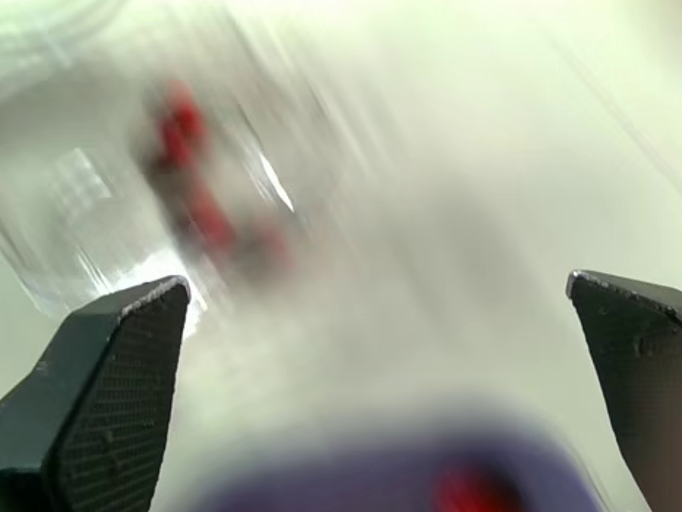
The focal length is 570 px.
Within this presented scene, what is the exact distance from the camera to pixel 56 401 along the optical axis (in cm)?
6.1

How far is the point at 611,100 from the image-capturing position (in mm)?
369

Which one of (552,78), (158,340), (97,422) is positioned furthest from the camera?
(552,78)

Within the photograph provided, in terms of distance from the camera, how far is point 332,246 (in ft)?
1.028

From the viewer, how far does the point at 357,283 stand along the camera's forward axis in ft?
0.996

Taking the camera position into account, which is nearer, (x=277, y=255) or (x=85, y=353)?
(x=85, y=353)

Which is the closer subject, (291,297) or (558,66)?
(291,297)

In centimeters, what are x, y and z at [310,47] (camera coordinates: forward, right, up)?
(39.2, -2.1, 14.5)

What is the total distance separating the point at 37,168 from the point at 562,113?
1.089 feet

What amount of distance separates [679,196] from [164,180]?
11.92 inches

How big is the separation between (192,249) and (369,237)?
0.099 metres

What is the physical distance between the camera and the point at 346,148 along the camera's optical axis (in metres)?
0.341

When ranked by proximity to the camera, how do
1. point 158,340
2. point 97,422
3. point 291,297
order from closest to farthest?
point 97,422 < point 158,340 < point 291,297

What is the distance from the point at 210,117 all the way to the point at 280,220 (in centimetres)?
9.0

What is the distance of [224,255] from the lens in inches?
12.40

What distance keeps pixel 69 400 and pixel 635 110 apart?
0.390 m

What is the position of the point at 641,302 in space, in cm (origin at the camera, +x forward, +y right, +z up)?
(8.1, 4.2, -0.6)

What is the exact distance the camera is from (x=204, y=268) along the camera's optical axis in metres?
0.312

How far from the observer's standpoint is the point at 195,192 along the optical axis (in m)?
0.335

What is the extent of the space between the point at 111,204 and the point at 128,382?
28.6cm

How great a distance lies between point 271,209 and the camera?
0.328 m

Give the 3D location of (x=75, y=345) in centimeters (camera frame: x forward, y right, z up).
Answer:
(6.8, -3.2, -1.1)

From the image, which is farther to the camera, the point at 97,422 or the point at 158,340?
the point at 158,340
